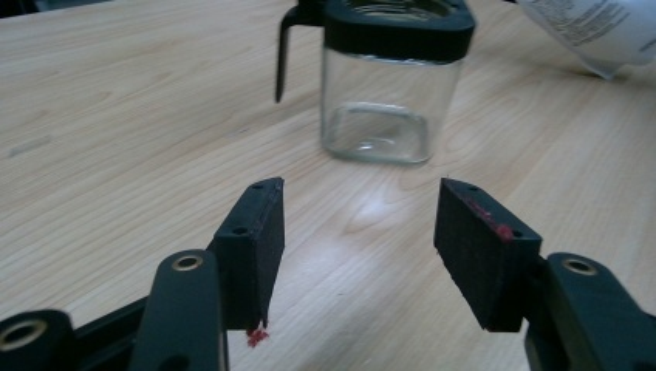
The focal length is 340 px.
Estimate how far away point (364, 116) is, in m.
0.18
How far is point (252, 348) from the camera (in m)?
0.13
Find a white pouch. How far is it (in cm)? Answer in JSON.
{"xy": [604, 28], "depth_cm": 26.3}
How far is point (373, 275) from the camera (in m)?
0.15
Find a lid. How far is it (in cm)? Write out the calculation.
Position in the image: (420, 30)
Opposite edges: (325, 31), (472, 31)
Span in pixels = 472 - 325 = 147 px
True span ~ 6.7 cm
Distance from the camera = focal length * true span / span in pixels = 340 * 6.7 / 147 = 15.5 cm
